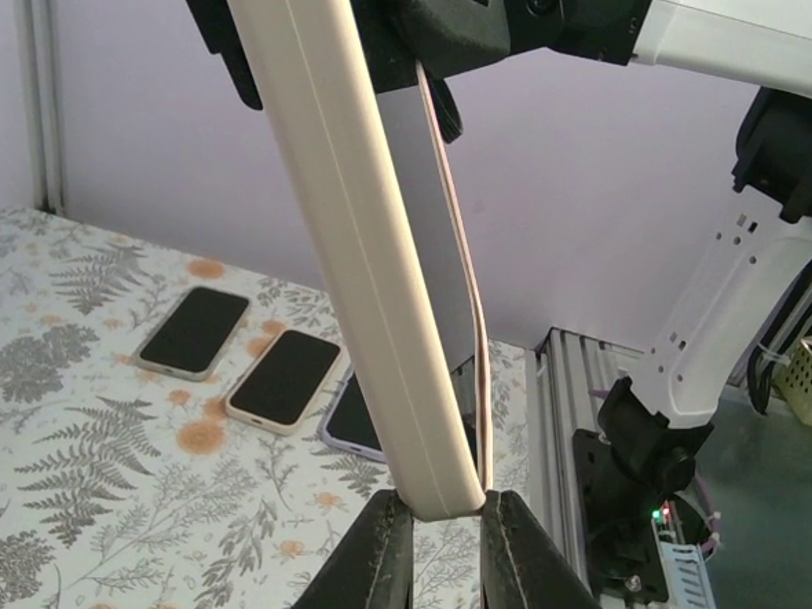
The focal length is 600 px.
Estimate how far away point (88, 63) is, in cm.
73.1
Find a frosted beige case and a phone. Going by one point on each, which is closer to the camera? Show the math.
Frosted beige case: at (293, 13), depth ~ 6.1 cm
Phone: at (179, 351), depth ~ 62.2 cm
Comparison: 6.1 < 62.2
Closer: frosted beige case
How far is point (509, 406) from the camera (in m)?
0.698
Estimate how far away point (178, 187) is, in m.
0.803
